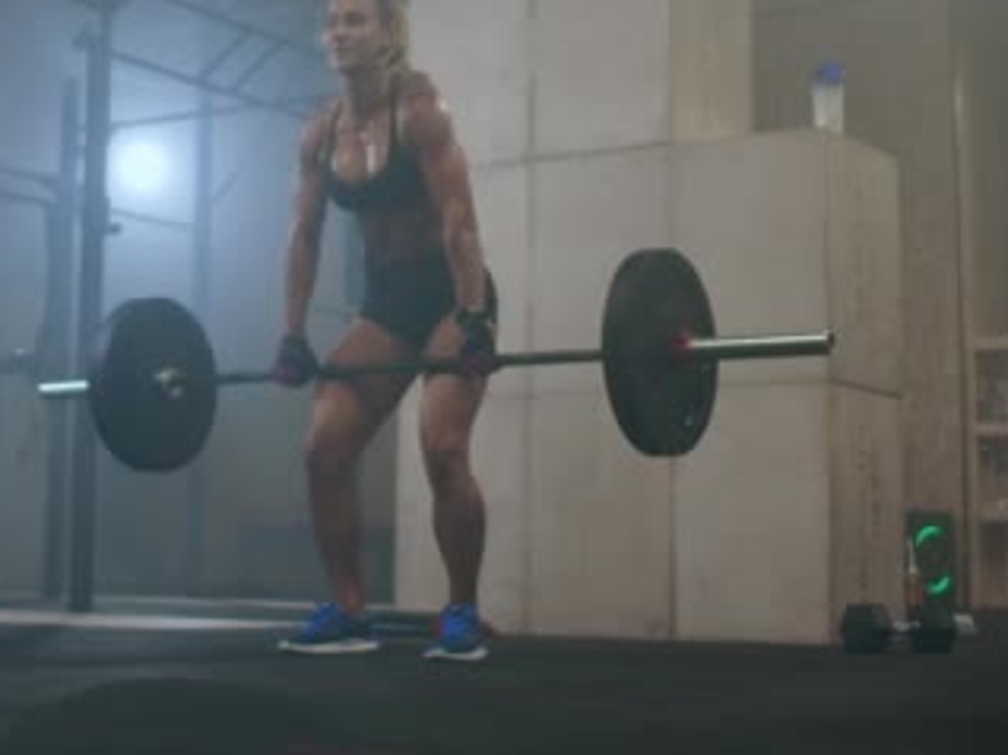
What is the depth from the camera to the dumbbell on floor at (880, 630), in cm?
440.6
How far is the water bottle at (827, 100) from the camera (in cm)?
582.0
